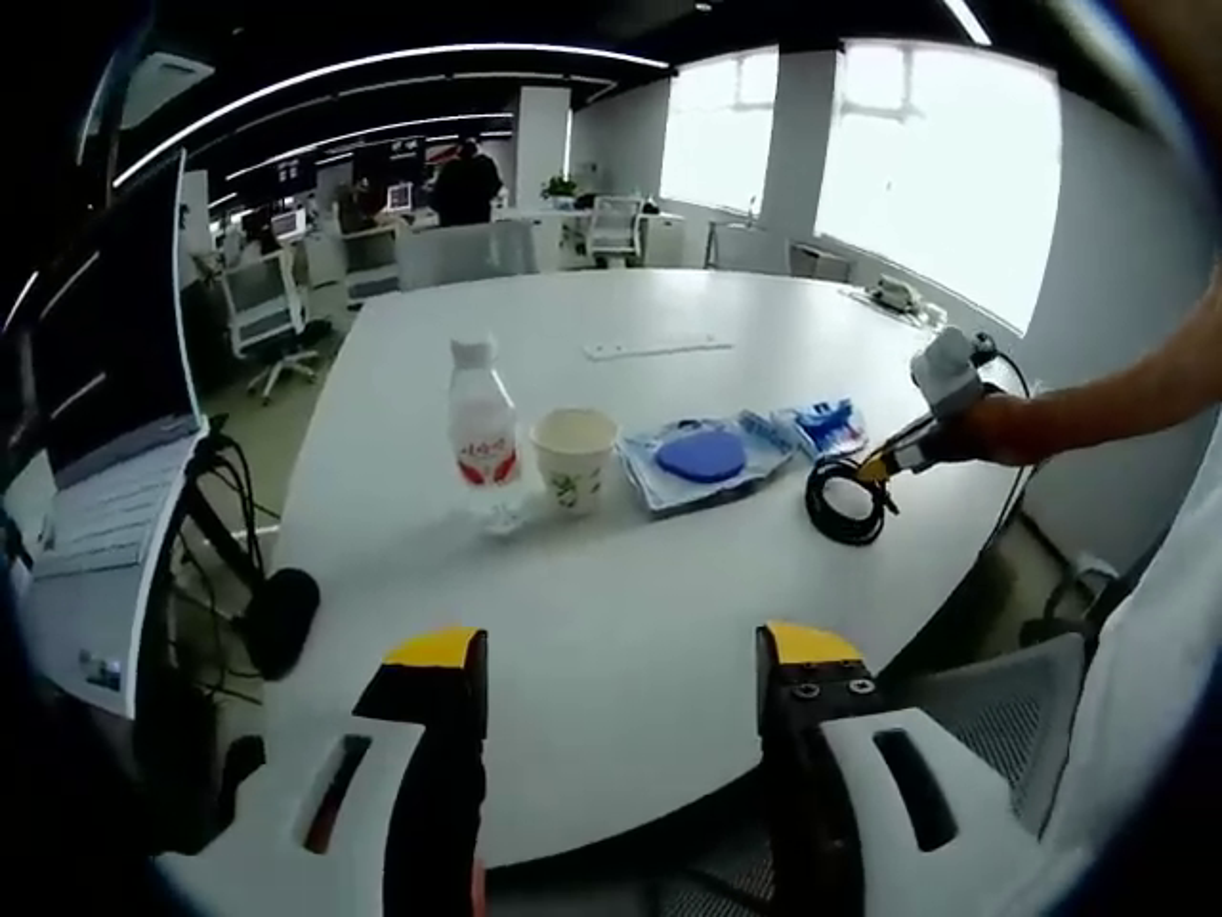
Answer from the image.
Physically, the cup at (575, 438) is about 9 centimeters in length.
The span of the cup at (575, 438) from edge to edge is 6 centimeters.
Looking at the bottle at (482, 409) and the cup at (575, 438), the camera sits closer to the bottle.
